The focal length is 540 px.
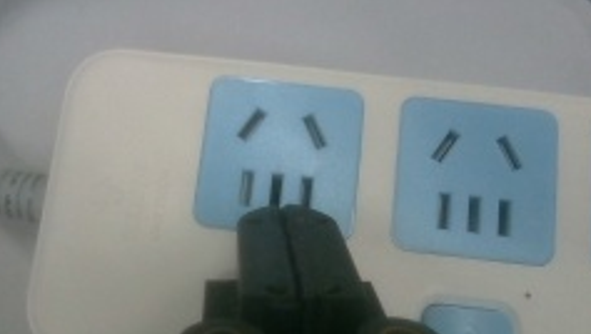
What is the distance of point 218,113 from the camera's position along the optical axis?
121 mm

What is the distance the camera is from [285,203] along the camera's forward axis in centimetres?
11.7

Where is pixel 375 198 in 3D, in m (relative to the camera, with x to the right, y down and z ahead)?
(0.017, 0.007, 0.119)

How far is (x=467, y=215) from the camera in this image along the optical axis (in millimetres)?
120

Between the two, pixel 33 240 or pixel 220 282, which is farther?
pixel 33 240

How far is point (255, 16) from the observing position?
16.0 cm

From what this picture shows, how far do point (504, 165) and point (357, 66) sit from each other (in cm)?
5.3

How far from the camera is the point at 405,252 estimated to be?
11.7cm

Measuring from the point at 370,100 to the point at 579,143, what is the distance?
46 millimetres

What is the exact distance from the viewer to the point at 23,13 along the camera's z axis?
0.507ft

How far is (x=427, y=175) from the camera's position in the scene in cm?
12.1

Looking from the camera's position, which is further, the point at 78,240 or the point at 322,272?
the point at 78,240

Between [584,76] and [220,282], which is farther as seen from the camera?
[584,76]

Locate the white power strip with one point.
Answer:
[130, 203]

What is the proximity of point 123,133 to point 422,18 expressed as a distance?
0.306ft

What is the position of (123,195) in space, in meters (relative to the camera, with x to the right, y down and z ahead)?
(-0.038, 0.006, 0.115)

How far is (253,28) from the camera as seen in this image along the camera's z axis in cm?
15.9

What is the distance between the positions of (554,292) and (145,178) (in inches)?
3.53
